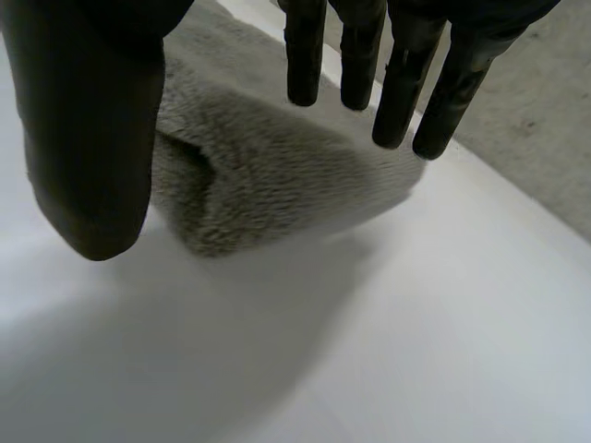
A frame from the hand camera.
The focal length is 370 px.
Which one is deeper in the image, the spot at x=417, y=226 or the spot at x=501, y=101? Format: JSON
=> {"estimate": "spot at x=501, y=101"}
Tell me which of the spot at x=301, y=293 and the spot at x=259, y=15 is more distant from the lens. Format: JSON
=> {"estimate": "spot at x=259, y=15"}
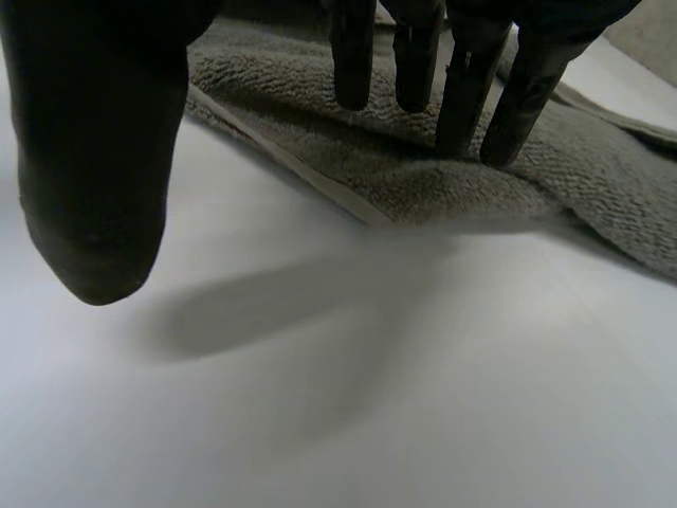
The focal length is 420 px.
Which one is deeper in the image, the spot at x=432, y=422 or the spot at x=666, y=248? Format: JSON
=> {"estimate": "spot at x=666, y=248"}
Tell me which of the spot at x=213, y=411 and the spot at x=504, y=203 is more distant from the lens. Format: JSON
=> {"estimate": "spot at x=504, y=203"}
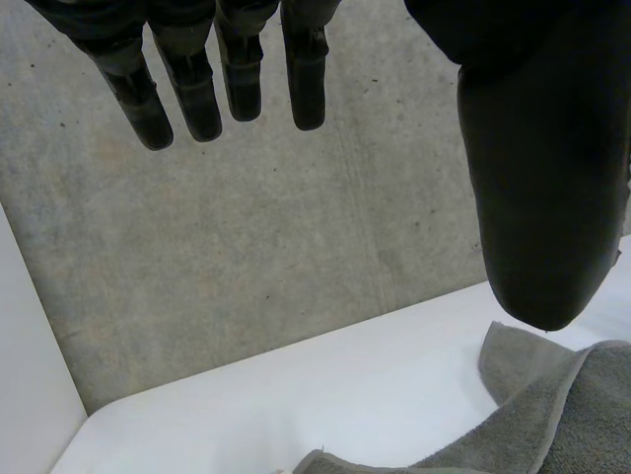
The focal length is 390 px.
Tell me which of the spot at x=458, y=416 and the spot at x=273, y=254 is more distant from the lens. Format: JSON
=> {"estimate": "spot at x=273, y=254"}
